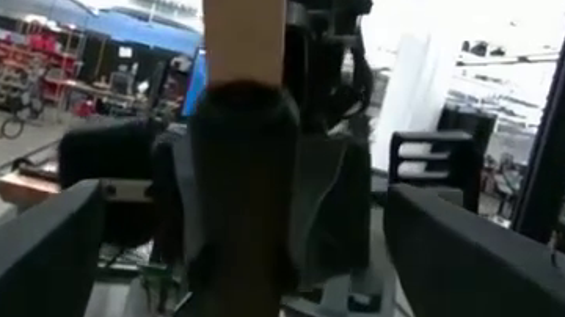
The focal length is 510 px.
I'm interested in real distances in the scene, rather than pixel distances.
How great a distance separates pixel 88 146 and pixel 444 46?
512.4 cm

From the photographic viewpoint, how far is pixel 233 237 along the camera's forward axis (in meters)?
0.153

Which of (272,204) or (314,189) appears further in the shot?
(314,189)

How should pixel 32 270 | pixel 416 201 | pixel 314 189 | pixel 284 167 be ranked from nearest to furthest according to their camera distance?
1. pixel 32 270
2. pixel 416 201
3. pixel 284 167
4. pixel 314 189

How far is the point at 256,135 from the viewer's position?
12.9 cm

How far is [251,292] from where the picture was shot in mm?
168

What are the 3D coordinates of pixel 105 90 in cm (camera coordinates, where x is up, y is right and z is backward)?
(75.3, -195.6, -539.3)

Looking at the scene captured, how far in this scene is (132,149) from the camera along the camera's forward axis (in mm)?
229

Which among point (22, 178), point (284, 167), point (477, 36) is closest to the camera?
point (284, 167)

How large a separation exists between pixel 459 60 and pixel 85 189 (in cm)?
541.4

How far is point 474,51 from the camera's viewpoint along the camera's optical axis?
5.153 metres

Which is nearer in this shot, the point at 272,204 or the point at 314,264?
the point at 272,204

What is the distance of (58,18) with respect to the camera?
532.9 centimetres

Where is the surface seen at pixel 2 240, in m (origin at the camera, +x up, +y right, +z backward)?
(-0.012, -0.041, -0.070)

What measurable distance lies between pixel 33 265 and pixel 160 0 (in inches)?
226.09

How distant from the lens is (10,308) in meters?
0.062

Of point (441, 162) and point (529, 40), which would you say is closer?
point (441, 162)

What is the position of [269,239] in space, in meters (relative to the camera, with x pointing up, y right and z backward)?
(-0.024, -0.005, -0.155)

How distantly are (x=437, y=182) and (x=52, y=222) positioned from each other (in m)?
0.190

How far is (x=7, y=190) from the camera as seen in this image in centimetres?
157.6

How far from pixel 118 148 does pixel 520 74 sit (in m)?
5.534

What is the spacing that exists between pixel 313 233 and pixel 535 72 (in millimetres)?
5574

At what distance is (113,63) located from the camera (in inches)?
211.61
